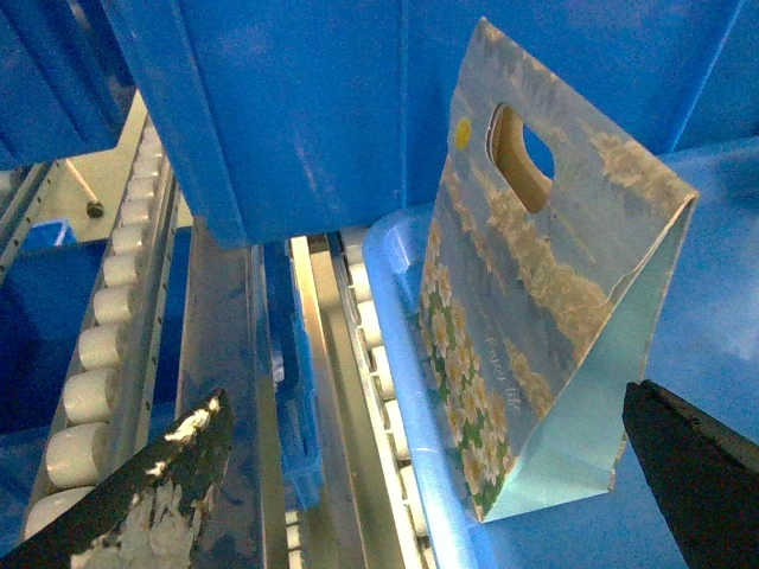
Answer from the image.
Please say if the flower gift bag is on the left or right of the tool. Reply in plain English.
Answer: To line up with the flower gift bag, the gripper must shift right.
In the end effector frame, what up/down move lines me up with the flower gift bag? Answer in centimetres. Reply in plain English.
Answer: The end-effector-frame vertical offset from the gripper line to the flower gift bag comes out to 0.5cm up.
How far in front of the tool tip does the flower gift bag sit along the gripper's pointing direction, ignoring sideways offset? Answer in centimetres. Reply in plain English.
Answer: The approach-axis offset between the TCP and the flower gift bag is 4.4cm.
